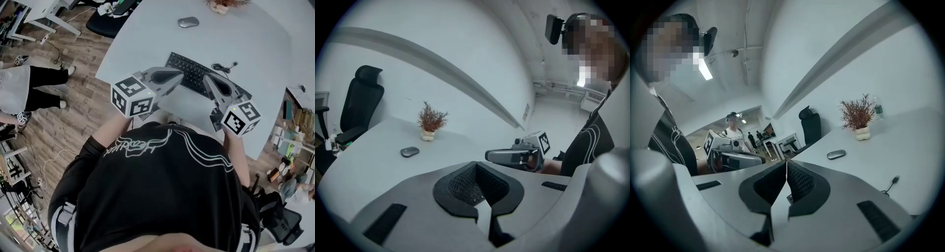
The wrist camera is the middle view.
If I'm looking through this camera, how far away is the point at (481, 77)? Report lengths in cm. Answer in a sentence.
The camera is 84.7 cm from the point at (481, 77).
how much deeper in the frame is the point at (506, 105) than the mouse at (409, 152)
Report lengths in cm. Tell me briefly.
by 103.2 cm
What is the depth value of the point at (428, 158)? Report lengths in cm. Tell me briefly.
Approximately 34.7 cm.
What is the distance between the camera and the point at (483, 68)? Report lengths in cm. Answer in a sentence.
I'd say 82.2 cm.
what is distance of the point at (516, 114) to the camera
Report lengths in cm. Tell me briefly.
Depth: 170.2 cm.
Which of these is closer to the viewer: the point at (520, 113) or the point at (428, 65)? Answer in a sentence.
The point at (428, 65) is the nearer one.
